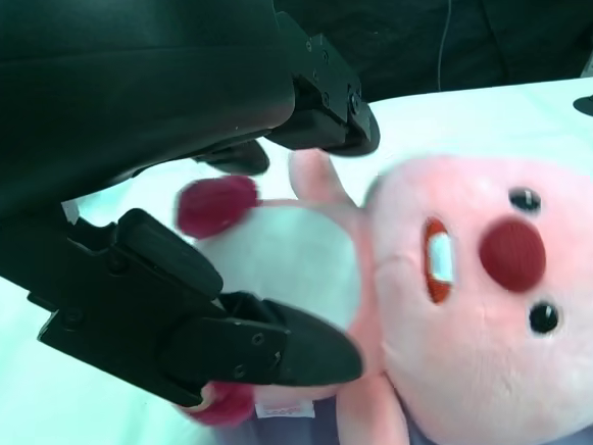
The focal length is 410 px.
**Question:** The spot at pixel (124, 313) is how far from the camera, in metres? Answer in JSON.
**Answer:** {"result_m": 0.084}

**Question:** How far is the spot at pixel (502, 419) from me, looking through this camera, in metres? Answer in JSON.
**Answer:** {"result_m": 0.136}

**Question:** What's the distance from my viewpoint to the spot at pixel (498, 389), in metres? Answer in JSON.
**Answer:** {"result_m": 0.135}

